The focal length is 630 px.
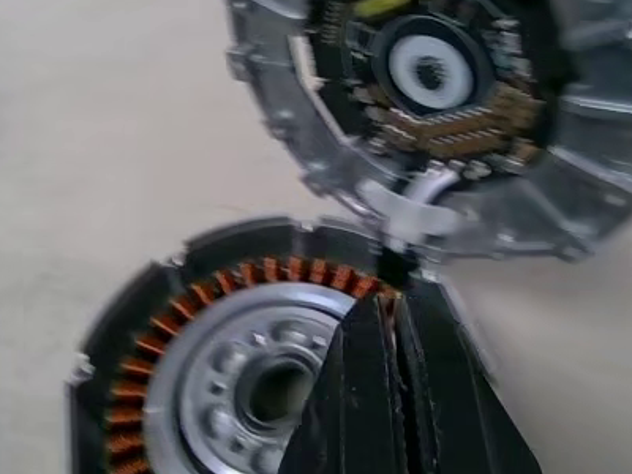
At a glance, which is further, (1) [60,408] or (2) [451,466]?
(1) [60,408]

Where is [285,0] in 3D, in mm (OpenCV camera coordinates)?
(-6, -48, 124)

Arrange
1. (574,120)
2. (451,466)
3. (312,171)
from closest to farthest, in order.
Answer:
(451,466), (574,120), (312,171)

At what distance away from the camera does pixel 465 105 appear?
4.73 inches

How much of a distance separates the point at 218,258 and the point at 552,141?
82mm

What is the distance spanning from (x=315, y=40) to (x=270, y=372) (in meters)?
0.072

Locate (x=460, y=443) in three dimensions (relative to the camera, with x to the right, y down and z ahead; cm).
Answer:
(1.6, 2.2, 6.7)

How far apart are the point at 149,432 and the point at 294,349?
35 millimetres

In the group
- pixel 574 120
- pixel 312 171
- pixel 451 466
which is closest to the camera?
pixel 451 466

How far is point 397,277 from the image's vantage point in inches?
5.76

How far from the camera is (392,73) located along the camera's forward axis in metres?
0.125

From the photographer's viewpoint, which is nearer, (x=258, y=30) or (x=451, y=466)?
(x=451, y=466)

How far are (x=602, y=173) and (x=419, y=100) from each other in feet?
0.124

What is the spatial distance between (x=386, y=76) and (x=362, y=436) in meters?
0.081

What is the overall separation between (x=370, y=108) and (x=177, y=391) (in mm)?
74

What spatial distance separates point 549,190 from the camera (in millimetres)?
119

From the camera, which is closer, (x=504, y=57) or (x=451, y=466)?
(x=451, y=466)

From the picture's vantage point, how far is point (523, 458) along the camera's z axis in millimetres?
67

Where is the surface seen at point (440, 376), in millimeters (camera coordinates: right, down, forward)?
(15, 17, 75)

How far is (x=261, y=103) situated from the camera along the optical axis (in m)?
0.144

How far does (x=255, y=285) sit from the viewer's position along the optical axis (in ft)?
0.490

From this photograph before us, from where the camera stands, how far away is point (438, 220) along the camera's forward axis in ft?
0.443

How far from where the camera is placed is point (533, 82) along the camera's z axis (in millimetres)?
109
